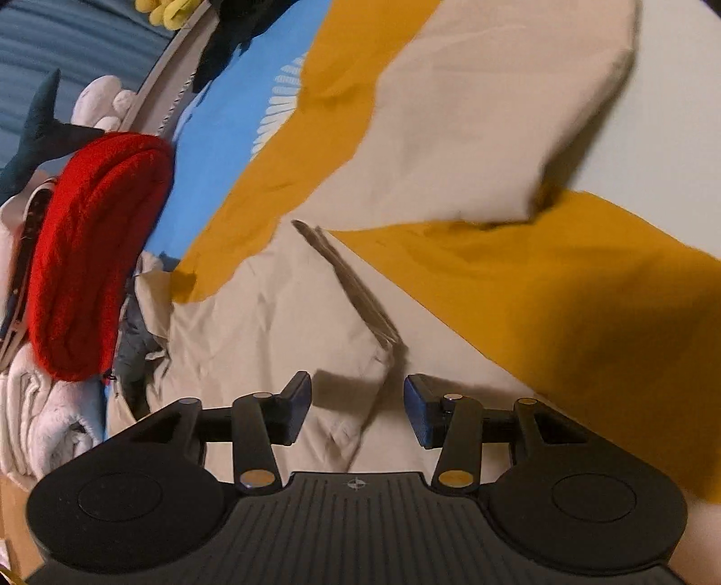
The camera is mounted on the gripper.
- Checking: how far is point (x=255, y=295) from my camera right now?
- 0.260 meters
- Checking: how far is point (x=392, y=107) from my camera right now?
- 0.186 meters
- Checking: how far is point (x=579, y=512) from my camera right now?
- 0.041 meters
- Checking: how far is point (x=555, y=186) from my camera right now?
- 0.133 meters
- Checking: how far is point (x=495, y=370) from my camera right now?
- 0.141 meters
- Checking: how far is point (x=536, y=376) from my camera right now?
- 0.125 meters
